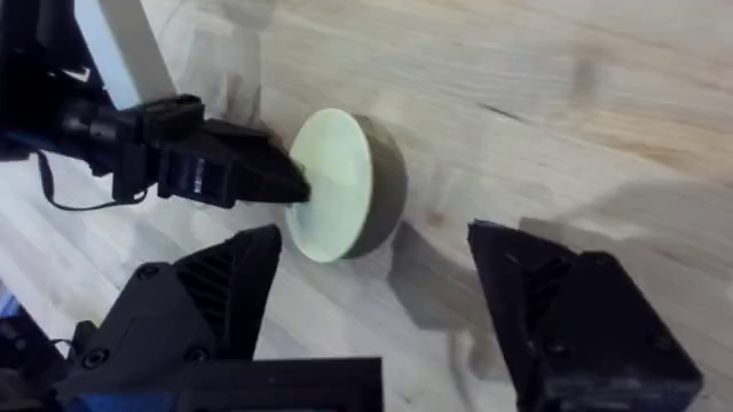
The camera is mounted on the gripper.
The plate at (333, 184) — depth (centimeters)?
about 31.1 cm
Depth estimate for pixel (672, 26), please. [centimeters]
about 23.5 cm
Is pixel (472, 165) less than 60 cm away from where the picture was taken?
yes
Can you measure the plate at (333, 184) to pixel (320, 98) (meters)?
about 0.084 m
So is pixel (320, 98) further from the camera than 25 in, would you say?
no
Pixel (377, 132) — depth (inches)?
about 12.7 in
